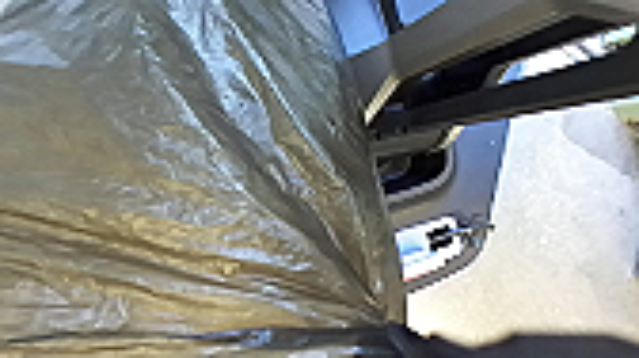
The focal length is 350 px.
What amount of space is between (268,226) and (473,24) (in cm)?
16.9

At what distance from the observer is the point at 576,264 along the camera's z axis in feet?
4.10

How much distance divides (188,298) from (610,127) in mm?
1673

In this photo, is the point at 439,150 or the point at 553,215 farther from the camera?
the point at 553,215

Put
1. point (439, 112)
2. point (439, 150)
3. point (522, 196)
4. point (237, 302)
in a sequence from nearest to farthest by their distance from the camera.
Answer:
1. point (237, 302)
2. point (439, 112)
3. point (439, 150)
4. point (522, 196)

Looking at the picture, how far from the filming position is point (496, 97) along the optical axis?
202 mm

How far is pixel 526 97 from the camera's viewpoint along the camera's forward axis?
0.608 ft

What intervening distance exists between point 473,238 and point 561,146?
94.7cm

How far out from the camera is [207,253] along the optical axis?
0.396 ft

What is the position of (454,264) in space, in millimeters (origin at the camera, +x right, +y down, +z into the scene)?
(200, 126, 509)

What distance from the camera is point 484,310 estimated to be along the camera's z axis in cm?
109.8

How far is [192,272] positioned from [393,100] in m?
0.23

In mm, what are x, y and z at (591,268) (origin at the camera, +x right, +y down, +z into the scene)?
(1015, 333, 1283)

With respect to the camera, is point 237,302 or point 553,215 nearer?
point 237,302

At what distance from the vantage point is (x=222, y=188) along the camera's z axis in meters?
0.12

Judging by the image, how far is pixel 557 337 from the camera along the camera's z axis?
0.11 meters

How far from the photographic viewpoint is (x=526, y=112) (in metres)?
0.19

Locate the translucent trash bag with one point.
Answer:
(199,180)
